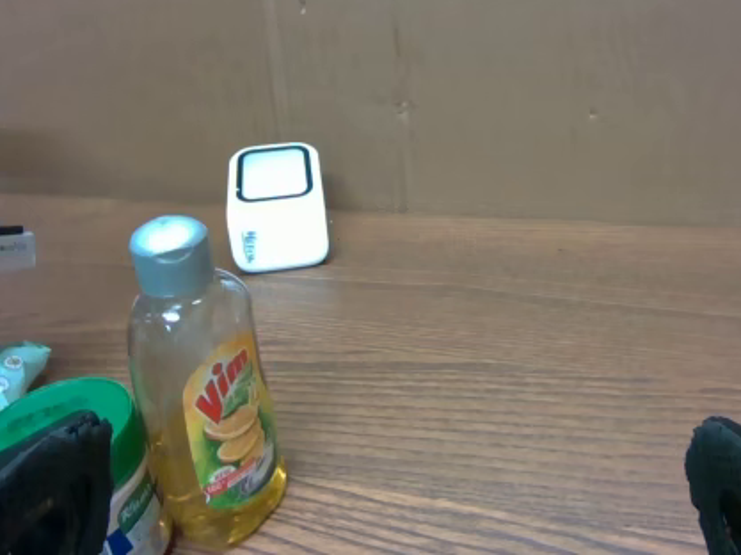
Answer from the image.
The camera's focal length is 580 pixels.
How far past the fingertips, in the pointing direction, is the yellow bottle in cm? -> 12.5 cm.
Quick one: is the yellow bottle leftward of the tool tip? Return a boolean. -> True
